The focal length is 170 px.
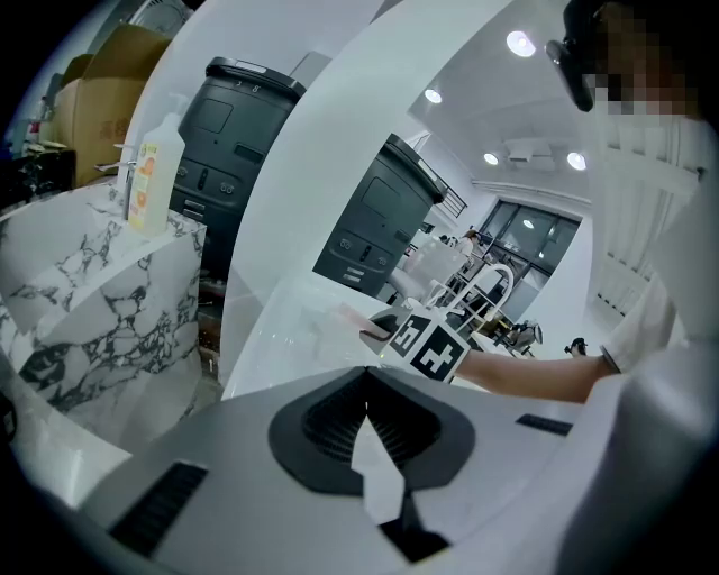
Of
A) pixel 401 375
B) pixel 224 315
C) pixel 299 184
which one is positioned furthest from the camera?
pixel 224 315

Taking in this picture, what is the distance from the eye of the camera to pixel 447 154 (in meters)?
4.684

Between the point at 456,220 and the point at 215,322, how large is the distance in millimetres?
7610

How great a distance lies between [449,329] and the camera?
0.169m

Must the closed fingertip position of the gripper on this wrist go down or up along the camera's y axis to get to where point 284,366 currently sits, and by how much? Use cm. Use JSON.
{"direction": "down", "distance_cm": 6.2}

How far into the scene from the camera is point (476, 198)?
222.69 inches

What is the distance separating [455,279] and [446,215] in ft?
13.121

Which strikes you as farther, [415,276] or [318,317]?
[415,276]

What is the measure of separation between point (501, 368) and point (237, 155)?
950 millimetres

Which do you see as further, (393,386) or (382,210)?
(382,210)

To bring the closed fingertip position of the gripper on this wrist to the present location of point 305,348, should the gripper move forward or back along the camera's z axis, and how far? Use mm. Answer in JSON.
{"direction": "forward", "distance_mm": 161}

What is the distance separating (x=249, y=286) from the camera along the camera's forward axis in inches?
16.91

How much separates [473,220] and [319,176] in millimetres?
7465

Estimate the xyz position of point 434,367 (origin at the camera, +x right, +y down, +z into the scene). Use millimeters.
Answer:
(77, 88, 163)

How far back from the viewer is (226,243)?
2.046 feet

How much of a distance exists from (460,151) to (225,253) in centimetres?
698.4

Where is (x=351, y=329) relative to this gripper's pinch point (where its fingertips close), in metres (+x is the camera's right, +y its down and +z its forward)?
(-0.032, 0.050, 0.276)

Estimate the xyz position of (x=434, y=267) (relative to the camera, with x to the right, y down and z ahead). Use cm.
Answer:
(61.9, -15.0, 137.8)

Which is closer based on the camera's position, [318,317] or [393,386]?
[393,386]

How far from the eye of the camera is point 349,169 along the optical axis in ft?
1.092

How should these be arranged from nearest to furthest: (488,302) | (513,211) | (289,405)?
(289,405) → (488,302) → (513,211)

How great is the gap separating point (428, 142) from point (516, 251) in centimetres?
457.5

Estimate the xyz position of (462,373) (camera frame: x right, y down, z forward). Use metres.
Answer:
(0.149, 0.130, 0.213)

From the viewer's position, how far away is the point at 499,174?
4286mm

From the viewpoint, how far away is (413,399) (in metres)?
0.067

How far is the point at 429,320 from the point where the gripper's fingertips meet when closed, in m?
0.093

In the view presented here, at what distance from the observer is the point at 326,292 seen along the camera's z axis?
1.384ft
